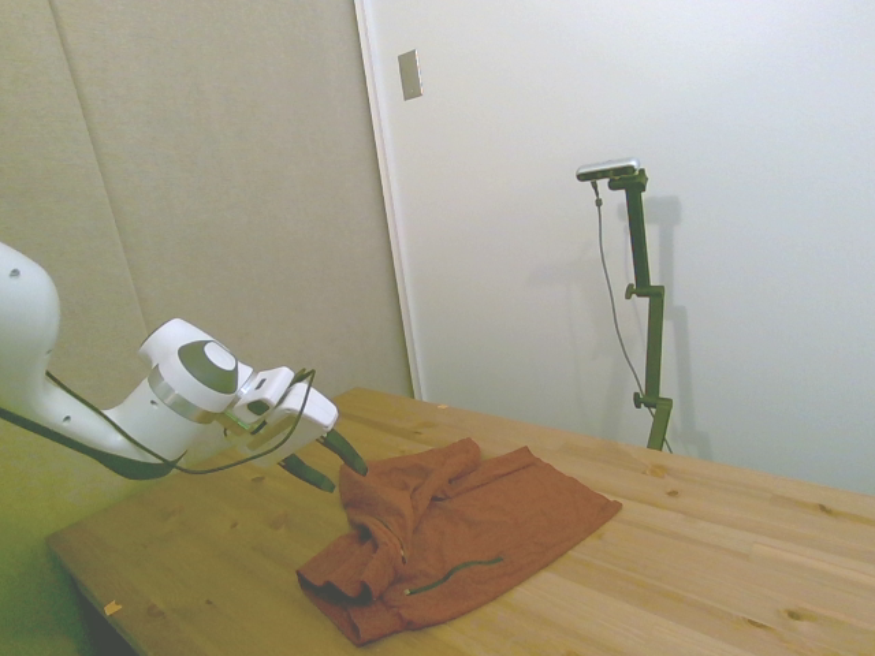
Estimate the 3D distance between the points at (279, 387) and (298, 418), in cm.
5.4
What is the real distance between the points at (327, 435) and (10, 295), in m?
0.432
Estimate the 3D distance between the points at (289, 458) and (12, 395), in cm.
40.4
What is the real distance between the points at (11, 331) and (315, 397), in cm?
36.9
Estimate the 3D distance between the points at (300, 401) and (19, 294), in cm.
35.5
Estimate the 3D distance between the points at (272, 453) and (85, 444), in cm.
28.0
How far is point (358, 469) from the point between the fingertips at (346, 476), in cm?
4.9
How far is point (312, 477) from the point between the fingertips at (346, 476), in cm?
5.6
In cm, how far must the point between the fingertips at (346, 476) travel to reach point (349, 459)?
6.1
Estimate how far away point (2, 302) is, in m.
0.447
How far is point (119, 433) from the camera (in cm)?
62.3
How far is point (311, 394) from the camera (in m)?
0.760
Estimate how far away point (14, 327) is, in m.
0.459
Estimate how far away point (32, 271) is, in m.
0.470
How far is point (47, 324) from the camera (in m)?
0.480
